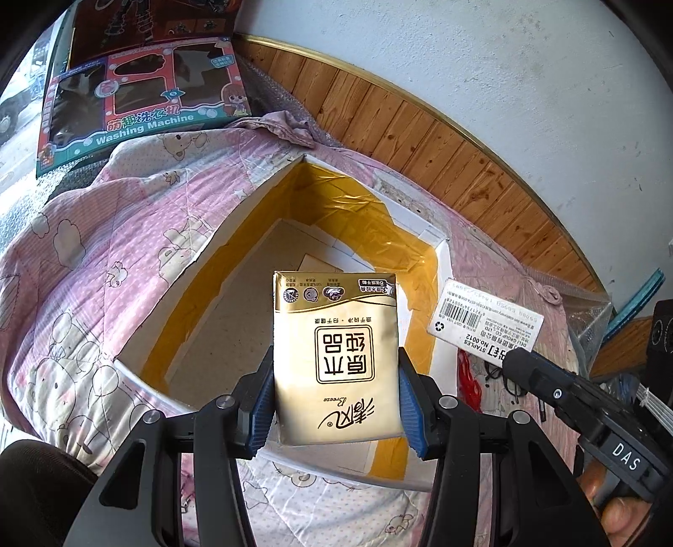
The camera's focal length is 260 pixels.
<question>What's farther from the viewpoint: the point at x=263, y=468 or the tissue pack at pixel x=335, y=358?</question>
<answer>the point at x=263, y=468</answer>
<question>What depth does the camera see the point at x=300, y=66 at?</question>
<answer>0.491 m</answer>
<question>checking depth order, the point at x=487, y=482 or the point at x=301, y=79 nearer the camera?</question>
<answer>the point at x=487, y=482</answer>
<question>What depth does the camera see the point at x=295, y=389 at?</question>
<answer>0.094 m</answer>
